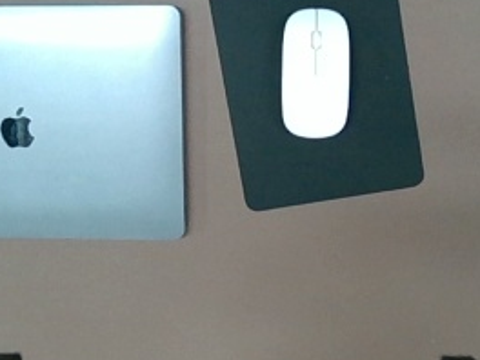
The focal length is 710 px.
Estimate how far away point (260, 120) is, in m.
0.626
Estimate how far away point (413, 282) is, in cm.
64.4
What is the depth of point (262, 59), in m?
0.619
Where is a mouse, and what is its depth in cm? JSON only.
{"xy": [315, 37], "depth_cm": 59.5}
